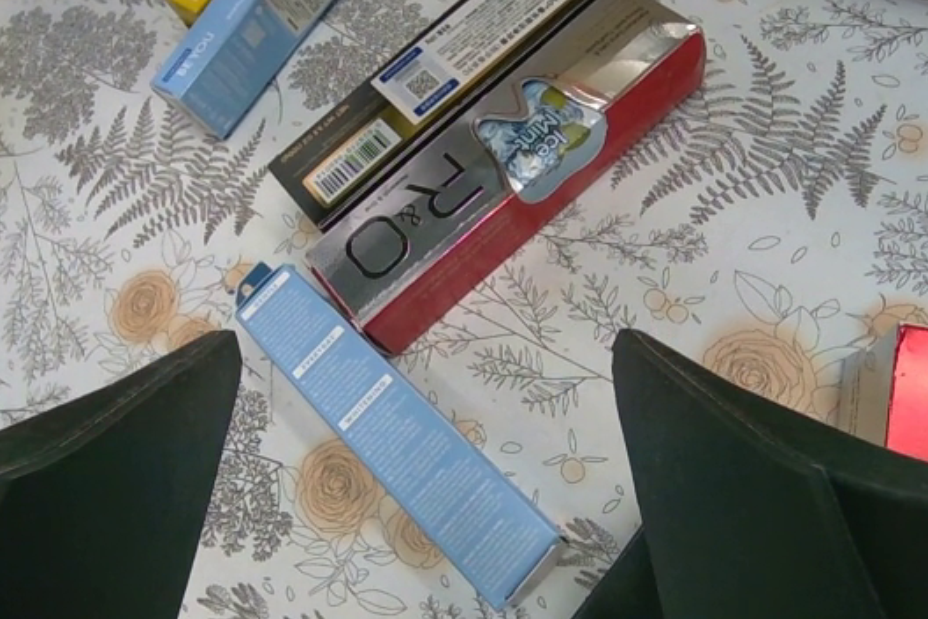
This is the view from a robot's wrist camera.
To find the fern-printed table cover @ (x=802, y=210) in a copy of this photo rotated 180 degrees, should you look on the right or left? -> left
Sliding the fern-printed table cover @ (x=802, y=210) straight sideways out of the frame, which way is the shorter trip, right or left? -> right
